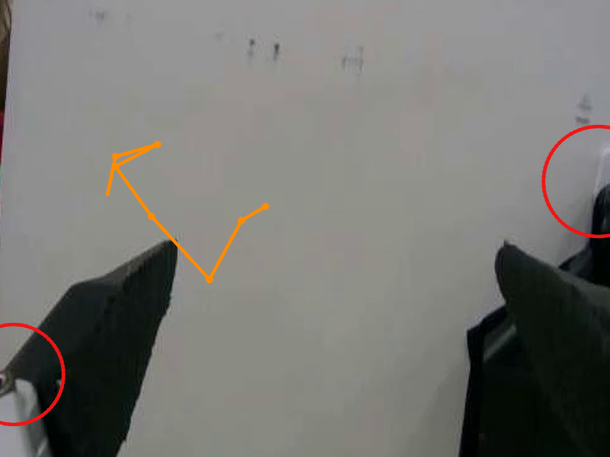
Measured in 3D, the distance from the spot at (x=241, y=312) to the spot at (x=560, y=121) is 420 mm.
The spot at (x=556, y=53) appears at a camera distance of 488 mm.
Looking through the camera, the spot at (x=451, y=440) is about 484 mm away.
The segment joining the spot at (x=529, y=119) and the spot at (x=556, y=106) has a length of 34 mm.
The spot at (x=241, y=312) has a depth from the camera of 494 mm.
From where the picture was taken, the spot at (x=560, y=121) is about 487 mm away.
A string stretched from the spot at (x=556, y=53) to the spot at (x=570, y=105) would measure 50 mm.
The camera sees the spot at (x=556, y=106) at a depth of 487 mm.
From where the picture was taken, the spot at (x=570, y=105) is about 487 mm away.
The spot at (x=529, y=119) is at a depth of 488 mm.
